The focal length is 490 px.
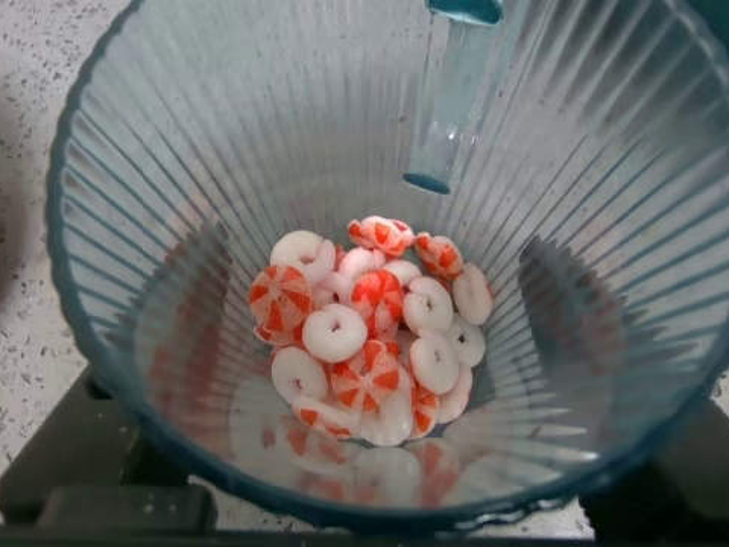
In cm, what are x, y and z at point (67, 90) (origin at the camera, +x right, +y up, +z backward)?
(-12.5, 7.7, -19.5)

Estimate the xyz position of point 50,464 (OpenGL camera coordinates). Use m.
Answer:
(-0.044, -0.027, -0.066)

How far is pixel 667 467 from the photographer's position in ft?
0.24

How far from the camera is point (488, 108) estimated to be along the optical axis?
0.404 ft

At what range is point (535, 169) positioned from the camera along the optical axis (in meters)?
0.12

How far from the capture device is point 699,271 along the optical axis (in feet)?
0.27

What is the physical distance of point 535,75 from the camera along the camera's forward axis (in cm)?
11.2

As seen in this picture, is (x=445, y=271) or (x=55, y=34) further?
(x=55, y=34)

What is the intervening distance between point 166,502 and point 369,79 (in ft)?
0.34

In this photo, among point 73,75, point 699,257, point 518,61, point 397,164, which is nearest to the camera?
point 699,257

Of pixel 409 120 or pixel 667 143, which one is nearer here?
pixel 667 143

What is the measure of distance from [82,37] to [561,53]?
200 mm

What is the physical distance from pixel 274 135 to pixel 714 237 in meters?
0.09

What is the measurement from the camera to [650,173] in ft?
0.31

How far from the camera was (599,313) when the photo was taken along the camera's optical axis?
101mm

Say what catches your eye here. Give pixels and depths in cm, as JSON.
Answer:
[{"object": "cup", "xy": [641, 228], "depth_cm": 9.6}, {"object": "orange-and-white solid", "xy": [368, 342], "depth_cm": 12.1}]

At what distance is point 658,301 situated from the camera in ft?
0.29

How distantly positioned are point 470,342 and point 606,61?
0.07 meters
